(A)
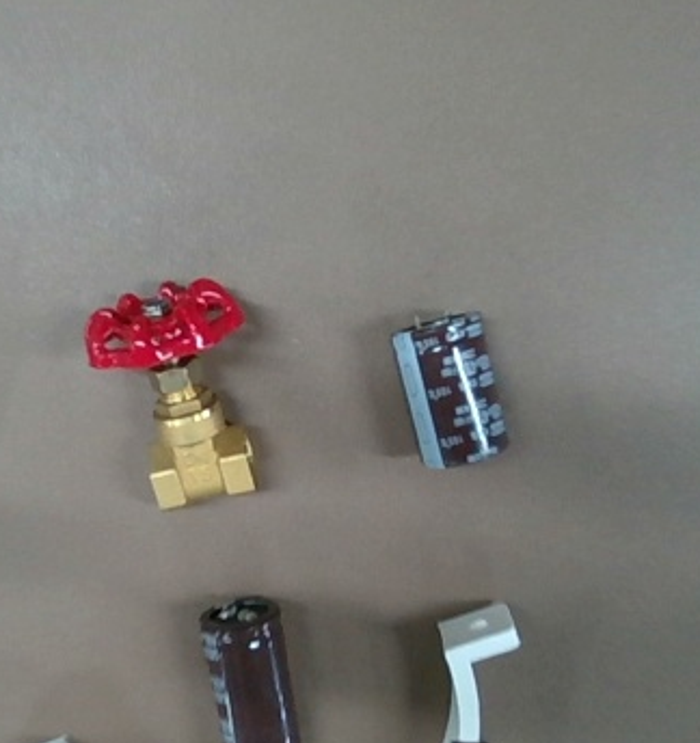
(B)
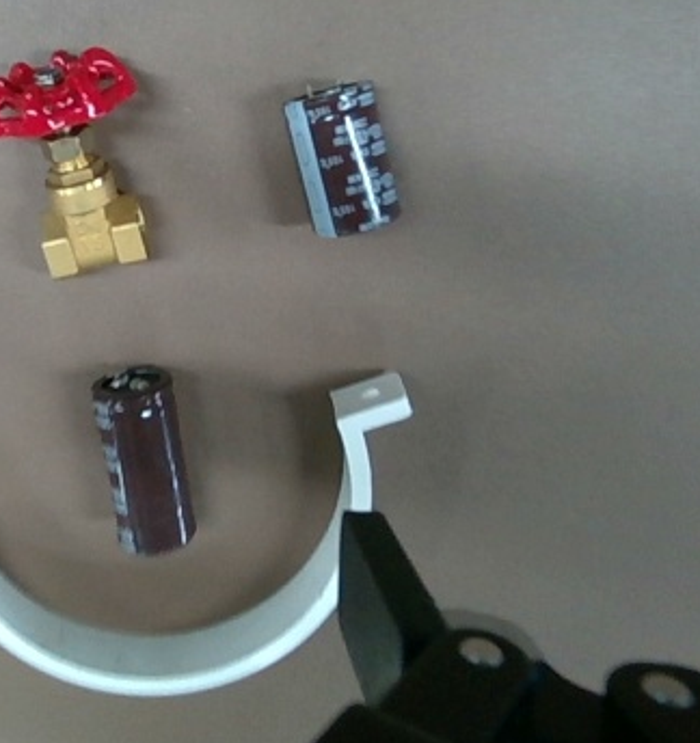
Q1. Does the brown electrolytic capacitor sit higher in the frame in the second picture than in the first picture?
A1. yes

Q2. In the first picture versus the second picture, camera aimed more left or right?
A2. left

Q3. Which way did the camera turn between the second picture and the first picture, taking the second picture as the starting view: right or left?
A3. left

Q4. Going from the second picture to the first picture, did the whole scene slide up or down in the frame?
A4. down

